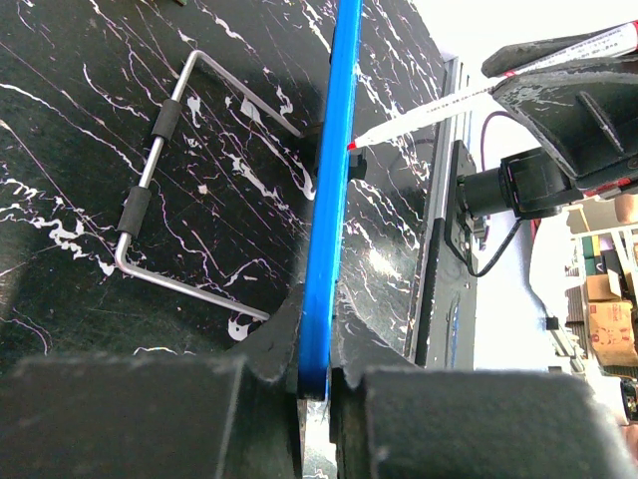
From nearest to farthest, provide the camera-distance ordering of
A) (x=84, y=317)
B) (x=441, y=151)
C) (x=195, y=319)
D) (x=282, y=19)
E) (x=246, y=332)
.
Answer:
(x=84, y=317)
(x=195, y=319)
(x=246, y=332)
(x=282, y=19)
(x=441, y=151)

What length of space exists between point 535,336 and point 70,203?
2.690ft

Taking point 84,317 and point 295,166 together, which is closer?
point 84,317

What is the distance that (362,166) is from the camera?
33.1cm

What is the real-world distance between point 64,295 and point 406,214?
35.0 centimetres

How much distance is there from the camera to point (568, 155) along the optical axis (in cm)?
20.0

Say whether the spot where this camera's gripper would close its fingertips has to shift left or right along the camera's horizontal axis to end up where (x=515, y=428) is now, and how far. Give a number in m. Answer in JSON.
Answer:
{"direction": "right", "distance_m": 0.018}

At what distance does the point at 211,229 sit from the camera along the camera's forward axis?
24.2 cm

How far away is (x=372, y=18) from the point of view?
470mm

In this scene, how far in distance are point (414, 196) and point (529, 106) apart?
0.297m

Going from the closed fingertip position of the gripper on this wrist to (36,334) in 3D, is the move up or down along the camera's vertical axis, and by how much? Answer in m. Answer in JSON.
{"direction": "down", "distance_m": 0.020}

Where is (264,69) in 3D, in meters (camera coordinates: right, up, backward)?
(-0.044, 0.137, -0.306)

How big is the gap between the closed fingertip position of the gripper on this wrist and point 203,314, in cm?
10.5

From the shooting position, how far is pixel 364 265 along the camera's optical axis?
362 millimetres

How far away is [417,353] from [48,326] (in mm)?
345

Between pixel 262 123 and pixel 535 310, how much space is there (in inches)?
29.10

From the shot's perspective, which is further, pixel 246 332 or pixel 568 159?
pixel 246 332

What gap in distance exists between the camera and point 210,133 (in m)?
0.255

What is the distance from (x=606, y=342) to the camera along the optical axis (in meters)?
3.147

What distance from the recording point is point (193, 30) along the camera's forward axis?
0.851 feet

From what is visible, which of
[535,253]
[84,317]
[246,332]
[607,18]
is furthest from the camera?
[535,253]

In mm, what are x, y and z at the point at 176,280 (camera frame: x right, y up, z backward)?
(-81, -21, -219)

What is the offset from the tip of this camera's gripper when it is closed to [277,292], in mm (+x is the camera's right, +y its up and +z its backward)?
(-28, -16, -125)

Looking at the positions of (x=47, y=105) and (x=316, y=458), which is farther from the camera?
(x=316, y=458)

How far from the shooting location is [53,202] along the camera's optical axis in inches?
7.05

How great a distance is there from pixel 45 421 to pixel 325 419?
0.929ft

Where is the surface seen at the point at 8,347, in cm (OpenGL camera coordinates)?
(-12.8, -4.3, -15.8)
